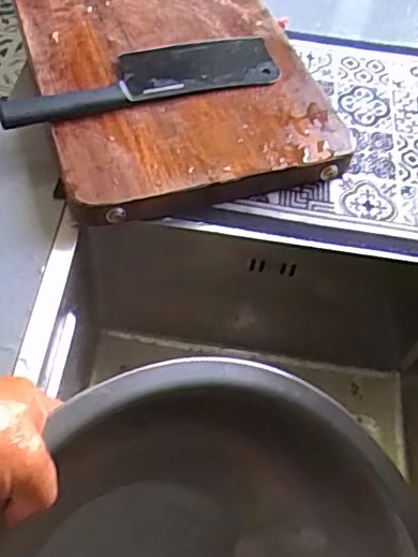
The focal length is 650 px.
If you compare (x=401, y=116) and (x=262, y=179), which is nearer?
(x=262, y=179)

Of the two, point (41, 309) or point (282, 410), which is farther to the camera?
point (41, 309)

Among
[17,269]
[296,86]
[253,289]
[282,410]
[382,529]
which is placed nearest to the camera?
[282,410]

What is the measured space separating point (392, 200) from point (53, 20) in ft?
1.326

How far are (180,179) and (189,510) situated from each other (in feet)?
0.873

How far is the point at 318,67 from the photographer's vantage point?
2.359 ft

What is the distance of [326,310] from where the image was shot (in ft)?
2.570

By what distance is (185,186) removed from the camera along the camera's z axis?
56.6 centimetres

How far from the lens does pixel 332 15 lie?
3.791 feet

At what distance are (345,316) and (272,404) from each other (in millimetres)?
377

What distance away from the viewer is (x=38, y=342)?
529mm

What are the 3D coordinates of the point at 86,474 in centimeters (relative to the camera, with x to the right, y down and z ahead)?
(-8.1, 12.8, 44.0)

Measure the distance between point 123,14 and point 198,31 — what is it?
0.087 m

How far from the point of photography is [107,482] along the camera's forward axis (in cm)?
45.6

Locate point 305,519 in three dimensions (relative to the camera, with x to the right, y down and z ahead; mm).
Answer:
(71, 175, 500)

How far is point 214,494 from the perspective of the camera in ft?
1.600

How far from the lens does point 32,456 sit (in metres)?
0.323

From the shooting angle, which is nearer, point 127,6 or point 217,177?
point 217,177

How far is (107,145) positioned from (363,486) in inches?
13.70

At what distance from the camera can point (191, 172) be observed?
575mm

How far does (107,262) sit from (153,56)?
23.9 centimetres

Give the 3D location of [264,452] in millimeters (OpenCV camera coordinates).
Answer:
(38, 118, 464)

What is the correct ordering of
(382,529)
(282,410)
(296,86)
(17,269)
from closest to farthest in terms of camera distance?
(282,410), (382,529), (17,269), (296,86)
